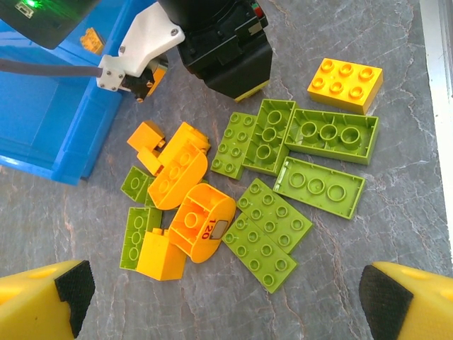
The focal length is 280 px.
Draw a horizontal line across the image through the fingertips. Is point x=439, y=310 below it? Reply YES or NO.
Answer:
YES.
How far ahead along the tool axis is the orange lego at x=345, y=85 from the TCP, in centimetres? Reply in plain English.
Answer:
The orange lego at x=345, y=85 lies ahead of the gripper tips, along the gripper axis, by 15.9 cm.
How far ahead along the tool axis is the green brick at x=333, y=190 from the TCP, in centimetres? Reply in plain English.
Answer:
The green brick at x=333, y=190 lies ahead of the gripper tips, along the gripper axis, by 11.8 cm.
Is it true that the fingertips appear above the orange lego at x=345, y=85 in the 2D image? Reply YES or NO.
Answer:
NO.
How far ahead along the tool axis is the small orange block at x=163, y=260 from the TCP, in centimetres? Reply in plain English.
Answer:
The small orange block at x=163, y=260 lies ahead of the gripper tips, along the gripper axis, by 12.0 cm.
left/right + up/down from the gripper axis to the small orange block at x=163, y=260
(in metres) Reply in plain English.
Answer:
The sideways and vertical offset from the gripper's axis to the small orange block at x=163, y=260 is 0.057 m left and 0.109 m down.
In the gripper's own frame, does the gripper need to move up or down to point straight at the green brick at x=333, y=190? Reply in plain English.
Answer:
In the tool frame, the vertical direction toward the green brick at x=333, y=190 is down.
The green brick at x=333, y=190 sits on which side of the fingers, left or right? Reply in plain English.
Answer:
Horizontally, the green brick at x=333, y=190 is offset from the gripper to the right.
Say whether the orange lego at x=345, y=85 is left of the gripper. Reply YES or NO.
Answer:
NO
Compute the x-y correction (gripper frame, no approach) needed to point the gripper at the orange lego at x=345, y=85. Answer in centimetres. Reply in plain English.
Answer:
Aligning the claw with the orange lego at x=345, y=85 in the tool frame takes 9.3 cm right and 3.7 cm up.
